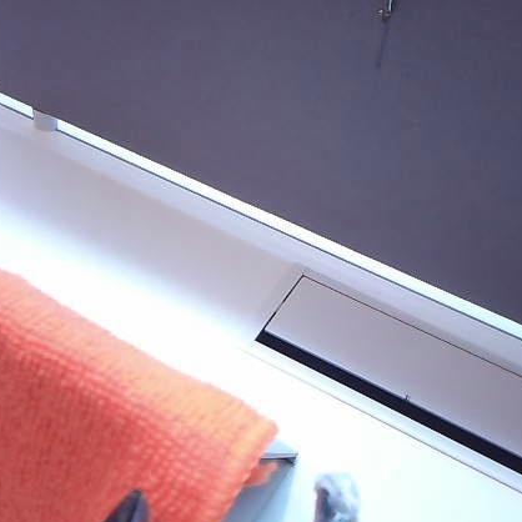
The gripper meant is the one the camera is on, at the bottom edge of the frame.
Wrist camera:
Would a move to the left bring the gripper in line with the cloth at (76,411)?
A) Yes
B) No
A

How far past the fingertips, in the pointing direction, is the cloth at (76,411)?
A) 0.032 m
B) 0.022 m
B

